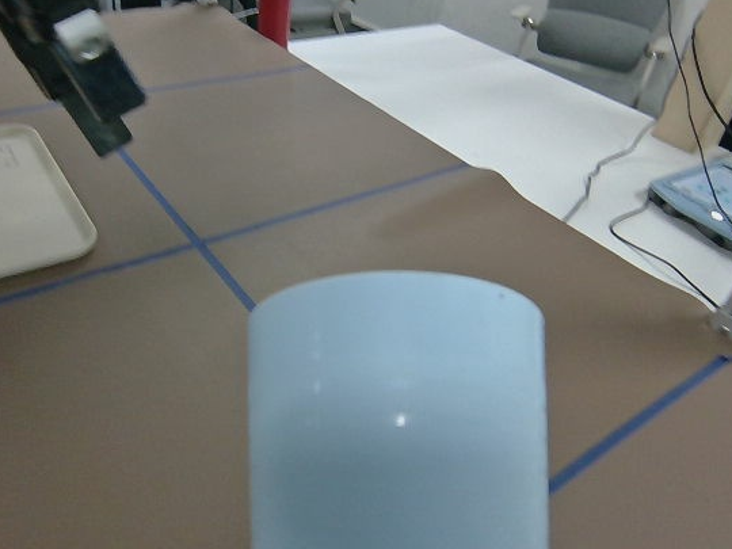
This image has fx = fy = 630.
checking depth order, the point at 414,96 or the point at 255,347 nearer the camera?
point at 255,347
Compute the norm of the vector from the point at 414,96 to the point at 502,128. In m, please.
0.203
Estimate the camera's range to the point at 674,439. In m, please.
0.518
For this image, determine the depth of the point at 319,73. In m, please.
1.069
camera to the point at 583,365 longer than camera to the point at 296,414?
yes
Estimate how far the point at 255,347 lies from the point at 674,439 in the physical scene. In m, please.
0.482
